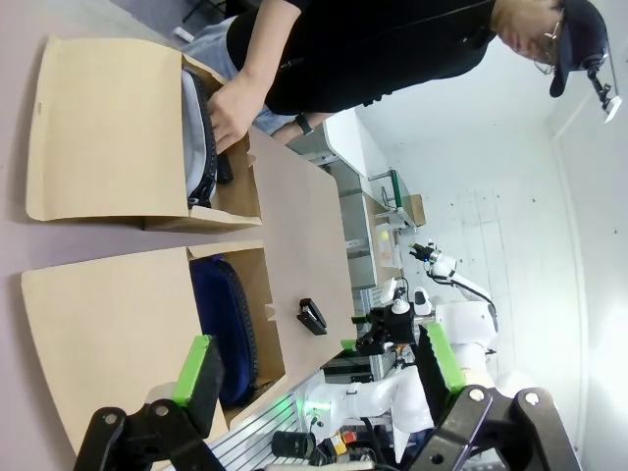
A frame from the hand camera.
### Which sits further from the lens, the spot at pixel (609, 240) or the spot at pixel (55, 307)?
spot at pixel (609, 240)

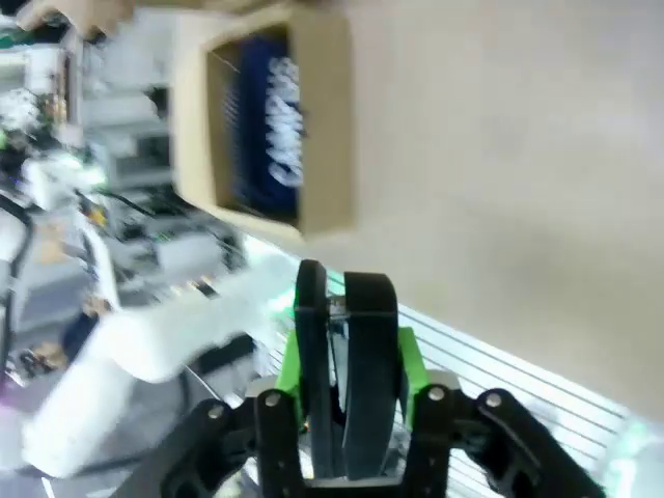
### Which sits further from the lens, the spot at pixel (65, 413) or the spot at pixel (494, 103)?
spot at pixel (65, 413)

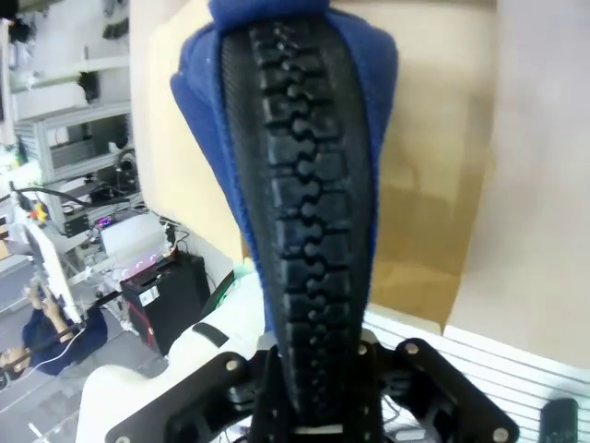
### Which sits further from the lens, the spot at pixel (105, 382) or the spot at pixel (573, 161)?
spot at pixel (105, 382)

